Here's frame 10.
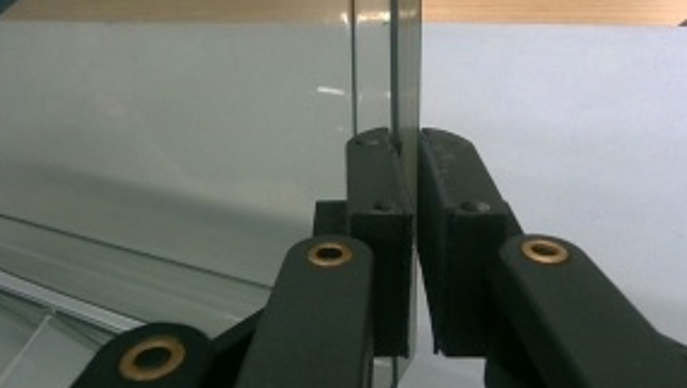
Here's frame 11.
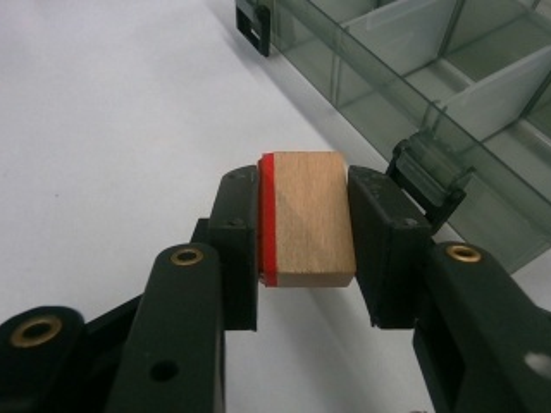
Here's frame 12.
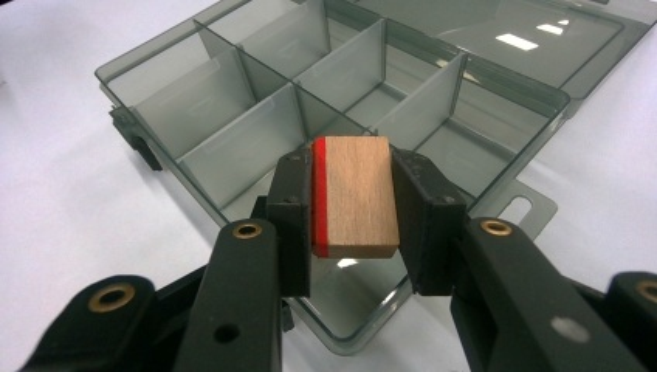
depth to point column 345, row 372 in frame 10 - 2.1 in.
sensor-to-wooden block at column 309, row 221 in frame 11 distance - 3.8 in.
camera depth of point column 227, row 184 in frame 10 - 6.8 in.
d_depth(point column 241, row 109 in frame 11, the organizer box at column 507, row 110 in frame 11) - 1.2 in.
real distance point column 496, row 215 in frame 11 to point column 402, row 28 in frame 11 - 3.4 in.
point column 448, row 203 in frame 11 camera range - 4.5 in.
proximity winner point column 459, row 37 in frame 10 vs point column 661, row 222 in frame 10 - Point column 661, row 222 in frame 10.
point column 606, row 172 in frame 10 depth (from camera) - 6.8 in.
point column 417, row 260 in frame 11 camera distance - 2.9 in.
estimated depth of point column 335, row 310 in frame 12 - 5.4 in.
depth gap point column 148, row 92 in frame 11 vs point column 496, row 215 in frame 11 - 3.0 in.
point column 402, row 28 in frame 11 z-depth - 5.9 in.
